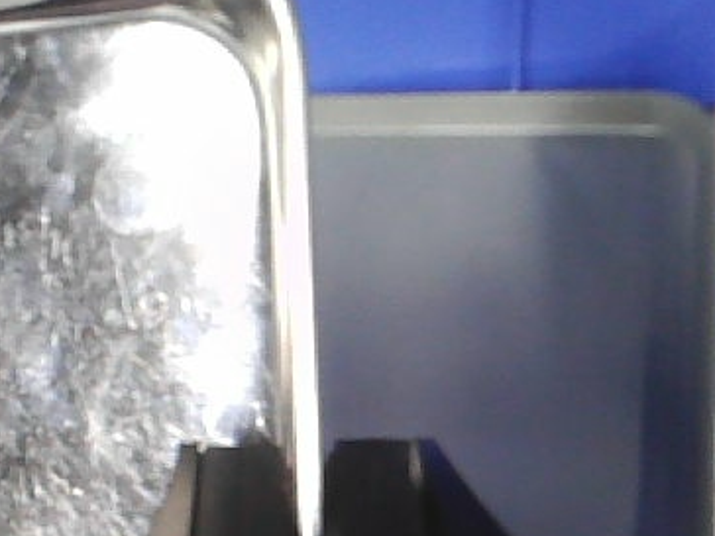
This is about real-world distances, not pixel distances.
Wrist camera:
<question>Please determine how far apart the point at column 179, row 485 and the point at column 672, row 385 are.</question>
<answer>27.9 centimeters</answer>
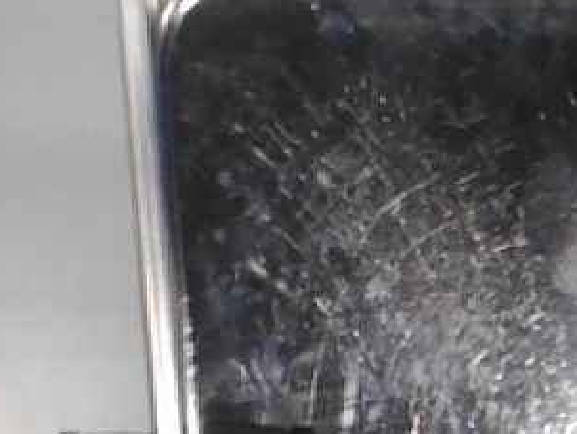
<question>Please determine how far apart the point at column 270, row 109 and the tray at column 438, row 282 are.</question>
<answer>4.0 centimeters</answer>
